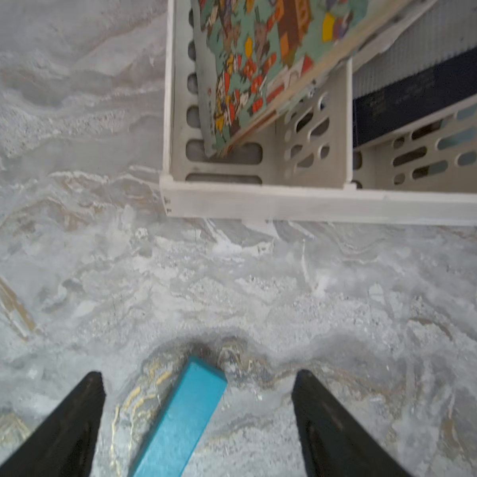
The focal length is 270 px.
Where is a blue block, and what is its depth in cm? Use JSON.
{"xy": [175, 434], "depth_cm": 18.1}
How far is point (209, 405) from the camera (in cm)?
18.4
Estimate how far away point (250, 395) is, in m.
0.20
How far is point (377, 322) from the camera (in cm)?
21.1
